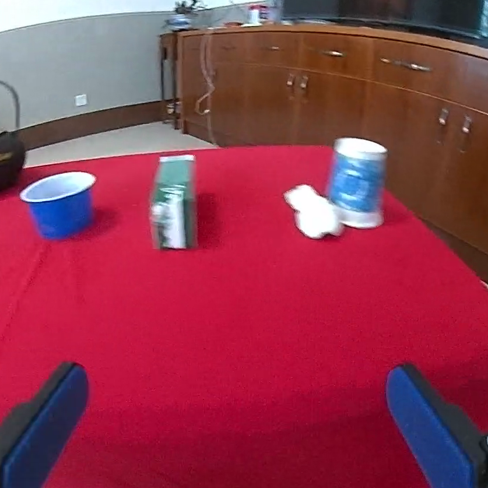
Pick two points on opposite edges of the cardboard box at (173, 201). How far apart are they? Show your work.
True size ≈ 4.1 cm
Edges: (150, 203), (195, 201)
Size in pixels = √((195 - 150)² + (203 - 201)²) = 45 px
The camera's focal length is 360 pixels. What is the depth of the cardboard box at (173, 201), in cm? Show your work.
Distance = focal length · true size / size in pixels = 360 · 4.1 / 45 = 32.8 cm
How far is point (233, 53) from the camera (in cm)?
172.3
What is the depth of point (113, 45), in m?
2.272
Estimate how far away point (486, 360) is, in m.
0.218
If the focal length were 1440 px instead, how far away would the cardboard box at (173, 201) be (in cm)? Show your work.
Distance = focal length · true size / size in pixels = 1440 · 4.1 / 45 = 131.2 cm
